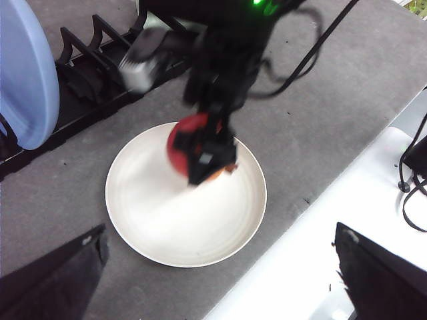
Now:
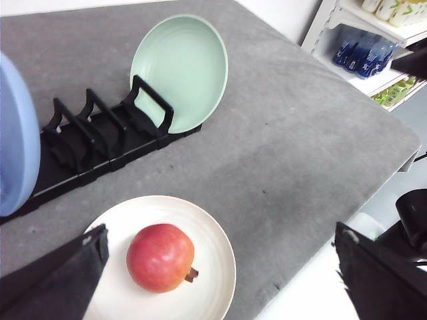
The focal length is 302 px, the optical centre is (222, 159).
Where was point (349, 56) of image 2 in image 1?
out of view
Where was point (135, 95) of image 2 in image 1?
[144, 20]
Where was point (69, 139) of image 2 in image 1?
[84, 72]
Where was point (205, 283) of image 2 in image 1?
[237, 202]
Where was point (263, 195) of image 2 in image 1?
[288, 116]
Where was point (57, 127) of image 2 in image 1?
[69, 60]
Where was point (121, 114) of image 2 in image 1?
[132, 41]
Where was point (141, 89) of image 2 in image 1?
[149, 12]
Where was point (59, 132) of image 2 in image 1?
[72, 65]
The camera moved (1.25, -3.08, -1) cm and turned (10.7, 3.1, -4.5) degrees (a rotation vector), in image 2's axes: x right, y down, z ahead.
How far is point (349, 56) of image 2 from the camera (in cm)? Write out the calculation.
Match in image 1: out of view, so can't triangulate
Depth by eye ≈ 164.4 cm
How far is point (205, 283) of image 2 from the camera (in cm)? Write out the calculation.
Match in image 1: (237, 202)
Lens distortion: small
With the camera's turn undone = (237, 202) rotated by (-10.7, -3.1, 4.5) degrees = (215, 262)
Shift in y = 262 - 283 = -21 px
Pixels from centre = 262 - 159 = 103 px
Depth = (focal length · move down - pixels from centre · move ahead) / shift = (302 · (-3.08) - 103 · (-1)) / (-21) = (-930.16 - (-103)) / (-21) = -827.16 / (-21) = 39.4 cm
